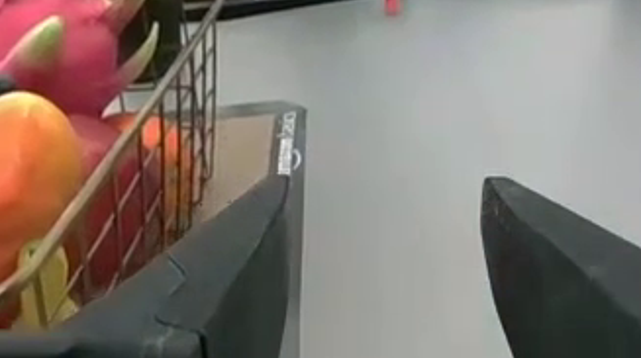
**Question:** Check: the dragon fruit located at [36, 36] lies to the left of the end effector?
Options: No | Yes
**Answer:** Yes

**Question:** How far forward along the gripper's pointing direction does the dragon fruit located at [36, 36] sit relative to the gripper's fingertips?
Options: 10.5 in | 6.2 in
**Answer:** 6.2 in

